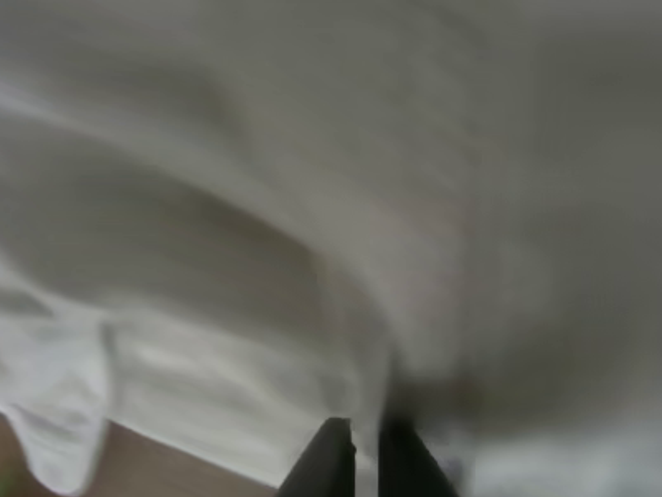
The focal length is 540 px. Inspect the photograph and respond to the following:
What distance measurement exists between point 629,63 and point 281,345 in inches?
3.02

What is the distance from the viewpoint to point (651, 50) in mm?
61

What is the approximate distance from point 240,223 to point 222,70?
0.087 feet

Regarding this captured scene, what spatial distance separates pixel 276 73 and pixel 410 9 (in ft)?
0.076

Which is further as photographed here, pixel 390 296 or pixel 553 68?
pixel 390 296

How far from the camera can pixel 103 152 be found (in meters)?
0.102

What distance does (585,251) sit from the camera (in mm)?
75

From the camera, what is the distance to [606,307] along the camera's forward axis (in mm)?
77

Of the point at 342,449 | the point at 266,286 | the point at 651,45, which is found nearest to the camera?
the point at 651,45

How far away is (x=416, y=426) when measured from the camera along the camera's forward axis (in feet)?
0.345

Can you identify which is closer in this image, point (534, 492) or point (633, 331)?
point (633, 331)

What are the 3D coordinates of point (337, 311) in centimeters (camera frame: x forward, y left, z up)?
(9.9, -0.1, -1.2)

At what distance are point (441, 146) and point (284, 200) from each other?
2.9 centimetres

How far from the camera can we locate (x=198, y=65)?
8.7 centimetres

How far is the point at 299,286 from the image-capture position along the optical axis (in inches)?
3.92

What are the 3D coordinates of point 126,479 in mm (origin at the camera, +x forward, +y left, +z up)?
(175, 65, -74)

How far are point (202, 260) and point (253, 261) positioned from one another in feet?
0.036

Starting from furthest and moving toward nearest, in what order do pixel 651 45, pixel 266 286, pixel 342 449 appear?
pixel 266 286
pixel 342 449
pixel 651 45

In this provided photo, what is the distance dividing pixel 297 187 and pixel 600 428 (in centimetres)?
6.5

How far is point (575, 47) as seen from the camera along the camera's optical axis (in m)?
0.064

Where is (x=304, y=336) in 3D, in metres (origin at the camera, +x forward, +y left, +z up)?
(0.104, 0.005, -0.017)

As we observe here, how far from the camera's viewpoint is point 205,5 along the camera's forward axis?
0.082m

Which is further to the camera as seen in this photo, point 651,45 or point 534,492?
point 534,492
